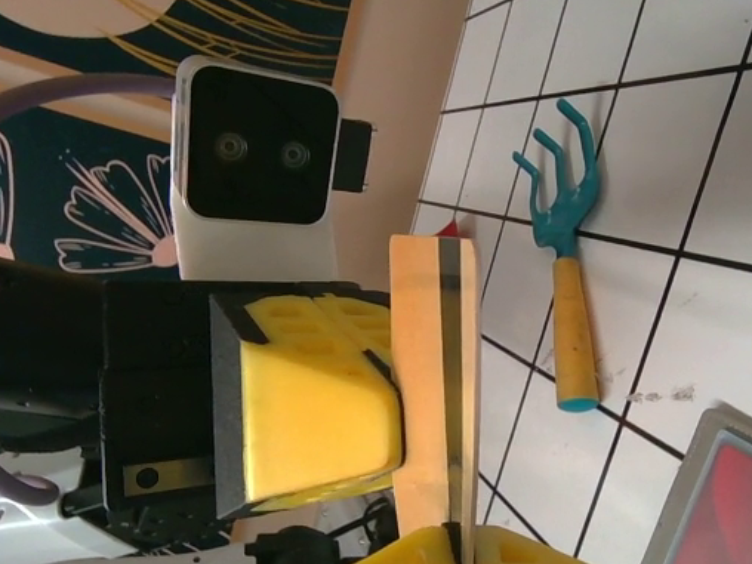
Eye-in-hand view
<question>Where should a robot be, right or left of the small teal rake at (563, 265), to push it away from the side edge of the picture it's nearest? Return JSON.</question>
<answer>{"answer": "right"}</answer>
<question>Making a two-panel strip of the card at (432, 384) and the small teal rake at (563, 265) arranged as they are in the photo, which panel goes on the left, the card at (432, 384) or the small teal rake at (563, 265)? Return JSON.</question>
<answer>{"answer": "the card"}</answer>
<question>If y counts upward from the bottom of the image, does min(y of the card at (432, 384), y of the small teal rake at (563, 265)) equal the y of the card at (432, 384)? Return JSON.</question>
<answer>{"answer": "yes"}</answer>
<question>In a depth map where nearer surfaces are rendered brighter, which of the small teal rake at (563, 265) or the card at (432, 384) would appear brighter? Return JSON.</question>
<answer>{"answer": "the card"}</answer>
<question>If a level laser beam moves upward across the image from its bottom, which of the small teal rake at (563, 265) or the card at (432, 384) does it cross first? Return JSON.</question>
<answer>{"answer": "the card"}</answer>
